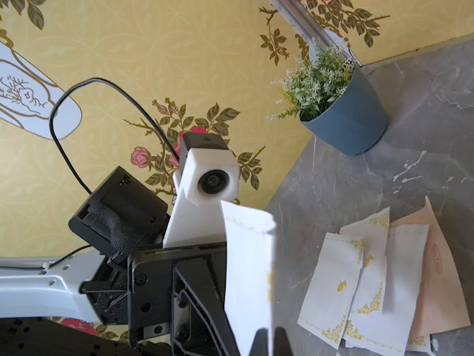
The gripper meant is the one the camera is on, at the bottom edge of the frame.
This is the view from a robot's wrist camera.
Must the end effector translate rightward to align with the potted plant seen at (328, 91)?
yes

how far do the fingers have to go forward to get to the potted plant seen at (328, 91)
Give it in inches. Write numbers in words.
sixteen inches

Identify whether the white stationery paper sheet seen at (380, 334) is left or right of the gripper in the image.
right

